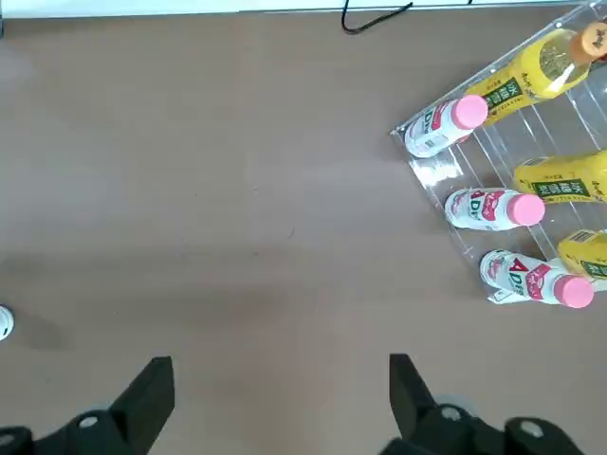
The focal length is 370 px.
> Along the gripper's pointing direction, would the bottle located at (553, 63) lie beyond a 10cm advance?
Yes
> Is the pink cap located at (469, 113) on the left or right of the gripper as seen in the photo?
right
> How far away from the viewer does the pink cap located at (469, 113) sit, in centimetres? Round it. Number only.
44
